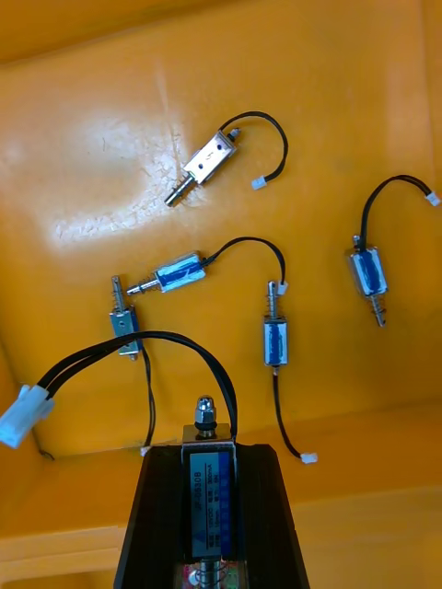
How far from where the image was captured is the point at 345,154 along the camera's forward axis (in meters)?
0.214

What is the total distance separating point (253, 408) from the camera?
0.256m

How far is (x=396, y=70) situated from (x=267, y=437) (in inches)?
9.53

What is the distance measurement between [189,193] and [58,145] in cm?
8.7

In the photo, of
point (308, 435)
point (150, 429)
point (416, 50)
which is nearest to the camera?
point (416, 50)

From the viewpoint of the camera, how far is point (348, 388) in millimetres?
248

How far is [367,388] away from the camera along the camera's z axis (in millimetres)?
247

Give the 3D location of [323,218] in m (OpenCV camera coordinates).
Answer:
(0.069, -0.041, 0.223)

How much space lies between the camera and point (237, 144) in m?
0.217

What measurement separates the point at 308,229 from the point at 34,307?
19.1 cm

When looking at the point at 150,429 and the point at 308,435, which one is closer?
the point at 308,435

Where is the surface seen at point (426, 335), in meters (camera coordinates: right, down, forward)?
(0.141, 0.033, 0.236)

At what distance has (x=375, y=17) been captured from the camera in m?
0.198

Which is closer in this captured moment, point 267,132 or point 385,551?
point 267,132

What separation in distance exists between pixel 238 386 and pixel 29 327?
153 mm

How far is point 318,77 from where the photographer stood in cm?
20.6

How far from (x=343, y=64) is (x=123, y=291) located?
191 millimetres

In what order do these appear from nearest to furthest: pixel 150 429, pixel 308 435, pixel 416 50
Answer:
pixel 416 50, pixel 308 435, pixel 150 429

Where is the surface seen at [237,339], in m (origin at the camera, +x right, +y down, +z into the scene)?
(0.017, 0.036, 0.245)

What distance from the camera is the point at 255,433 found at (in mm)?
257

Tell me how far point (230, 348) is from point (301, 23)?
200mm

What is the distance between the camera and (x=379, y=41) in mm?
200

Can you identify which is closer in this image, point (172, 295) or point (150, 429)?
point (172, 295)
